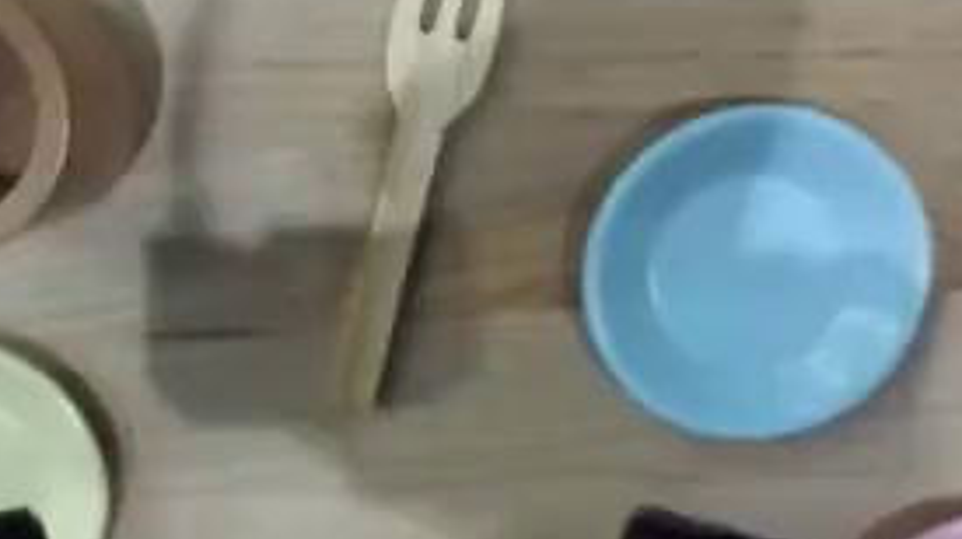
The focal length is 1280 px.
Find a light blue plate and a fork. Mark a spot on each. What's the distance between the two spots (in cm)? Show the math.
Light blue plate: pixel (753, 281), depth: about 30.6 cm
Fork: pixel (442, 33), depth: about 29.8 cm
Offset across the image: about 9.4 cm
Depth offset = 30.6 - 29.8 = 0.8 cm
Total distance = sqrt(offset across the image^2 + depth offset^2) = sqrt(9.4^2 + 0.8^2) = 9.4 cm
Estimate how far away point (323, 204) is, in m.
0.318
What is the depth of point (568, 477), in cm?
33.1
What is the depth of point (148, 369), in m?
0.335
